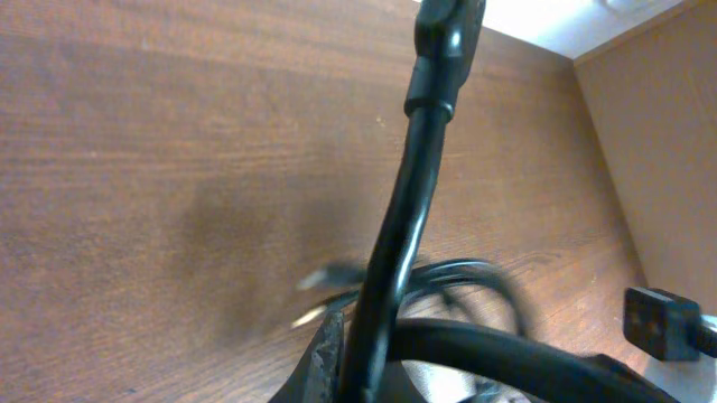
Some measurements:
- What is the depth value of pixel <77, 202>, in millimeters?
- 232mm from the camera.
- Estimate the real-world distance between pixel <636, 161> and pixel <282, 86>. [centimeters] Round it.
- 85cm
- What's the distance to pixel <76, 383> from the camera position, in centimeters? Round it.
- 21cm, roughly.
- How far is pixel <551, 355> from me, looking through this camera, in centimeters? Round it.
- 8cm, roughly.
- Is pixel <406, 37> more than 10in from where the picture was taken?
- Yes.
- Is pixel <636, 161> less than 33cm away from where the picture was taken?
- No.
